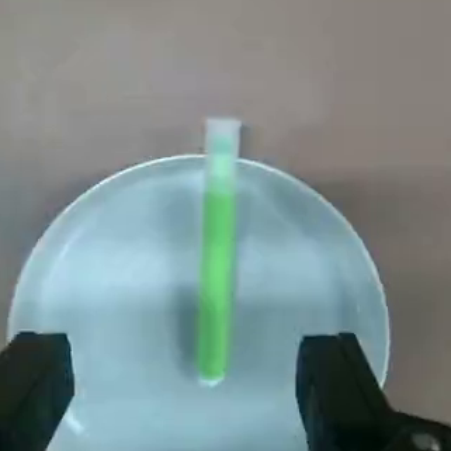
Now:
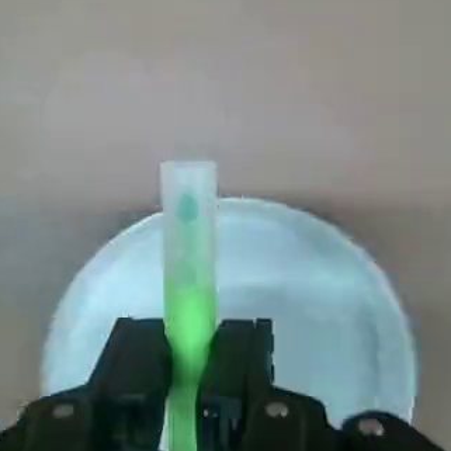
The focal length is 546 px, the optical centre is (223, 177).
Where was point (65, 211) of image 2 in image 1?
[20, 175]
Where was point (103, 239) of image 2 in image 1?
[61, 203]
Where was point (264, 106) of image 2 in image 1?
[226, 59]
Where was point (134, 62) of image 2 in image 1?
[87, 16]
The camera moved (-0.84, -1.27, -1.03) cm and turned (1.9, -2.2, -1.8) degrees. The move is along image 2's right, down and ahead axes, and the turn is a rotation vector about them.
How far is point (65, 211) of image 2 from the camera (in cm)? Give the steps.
In image 1: (20, 175)
Lens distortion: small
With the camera's turn undone = (20, 175) rotated by (-1.9, 2.2, 1.8) degrees = (43, 187)
Disparity in y = 187 - 211 = -24 px
Pixels from centre = 187 - 177 = 10 px
Depth = (focal length * move down - pixels from centre * move ahead) / disparity = (546 * (-1.27) - 10 * (-1.03)) / (-24) = (-693.42 - (-10.3)) / (-24) = -683.12 / (-24) = 28.5 cm
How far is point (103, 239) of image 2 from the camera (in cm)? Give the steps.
In image 1: (61, 203)
Lens distortion: small
With the camera's turn undone = (61, 203) rotated by (-1.9, 2.2, 1.8) degrees = (82, 216)
Disparity in y = 216 - 239 = -23 px
Pixels from centre = 216 - 177 = 39 px
Depth = (focal length * move down - pixels from centre * move ahead) / disparity = (546 * (-1.27) - 39 * (-1.03)) / (-23) = (-693.42 - (-40.17)) / (-23) = -653.25 / (-23) = 28.4 cm
